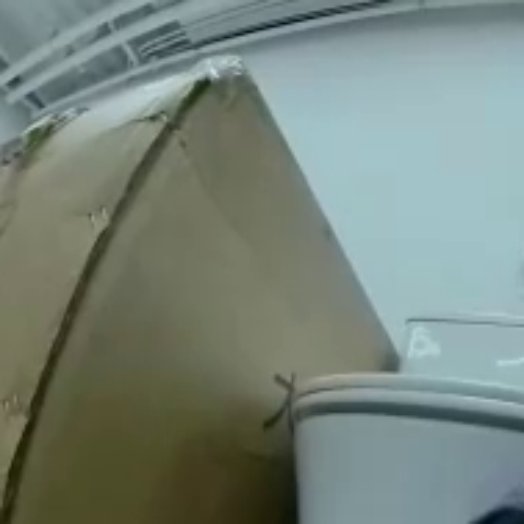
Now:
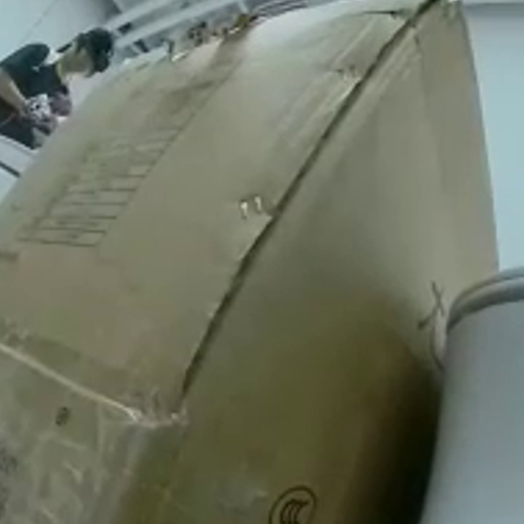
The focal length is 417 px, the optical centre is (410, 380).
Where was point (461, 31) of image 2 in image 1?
[252, 106]
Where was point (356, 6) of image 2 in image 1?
[134, 108]
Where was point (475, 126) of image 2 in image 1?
[298, 197]
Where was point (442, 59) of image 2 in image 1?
[227, 147]
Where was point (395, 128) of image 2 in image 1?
[169, 255]
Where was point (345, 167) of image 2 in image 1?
[105, 330]
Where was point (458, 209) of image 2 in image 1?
[295, 289]
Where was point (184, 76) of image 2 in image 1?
out of view
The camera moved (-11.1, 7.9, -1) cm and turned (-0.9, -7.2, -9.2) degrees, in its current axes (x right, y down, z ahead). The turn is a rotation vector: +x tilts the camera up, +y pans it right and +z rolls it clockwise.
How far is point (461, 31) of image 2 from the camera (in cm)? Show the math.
Same point in image 1: (252, 106)
Lens distortion: too large to triangulate
Estimated depth ≈ 34.9 cm
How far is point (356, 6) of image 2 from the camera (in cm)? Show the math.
Same point in image 1: (134, 108)
Lens distortion: too large to triangulate
Estimated depth ≈ 30.0 cm
